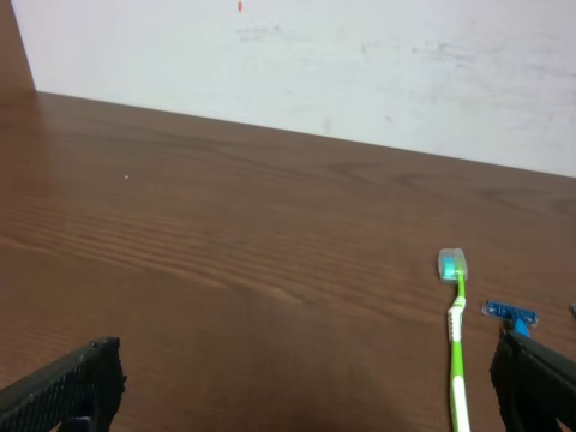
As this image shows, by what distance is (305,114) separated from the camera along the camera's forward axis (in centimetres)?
60.2

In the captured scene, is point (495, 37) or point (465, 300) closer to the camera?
point (465, 300)

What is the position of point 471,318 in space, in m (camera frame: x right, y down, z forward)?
(0.153, 0.086, 0.319)

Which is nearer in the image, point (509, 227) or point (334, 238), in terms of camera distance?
point (334, 238)

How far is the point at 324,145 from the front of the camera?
0.587 metres

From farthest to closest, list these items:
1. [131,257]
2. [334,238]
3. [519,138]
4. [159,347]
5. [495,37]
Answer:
1. [519,138]
2. [495,37]
3. [334,238]
4. [131,257]
5. [159,347]

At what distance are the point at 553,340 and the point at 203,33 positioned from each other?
56.4 centimetres

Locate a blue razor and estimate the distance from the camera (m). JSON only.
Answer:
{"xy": [510, 315], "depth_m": 0.316}

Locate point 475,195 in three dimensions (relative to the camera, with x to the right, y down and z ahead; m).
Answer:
(0.243, -0.027, 0.495)

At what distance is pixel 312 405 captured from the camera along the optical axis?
0.248 metres

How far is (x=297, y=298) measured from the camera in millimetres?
325

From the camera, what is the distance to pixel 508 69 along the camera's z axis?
0.508m

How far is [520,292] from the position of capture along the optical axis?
350 mm

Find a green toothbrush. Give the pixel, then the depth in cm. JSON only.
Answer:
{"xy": [459, 348], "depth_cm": 28.2}

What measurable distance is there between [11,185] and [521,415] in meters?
0.510

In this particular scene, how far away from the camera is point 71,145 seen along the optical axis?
20.58 inches

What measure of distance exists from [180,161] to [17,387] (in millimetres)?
464

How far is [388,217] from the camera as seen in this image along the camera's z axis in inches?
17.18

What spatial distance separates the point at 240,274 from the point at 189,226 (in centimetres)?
8.8
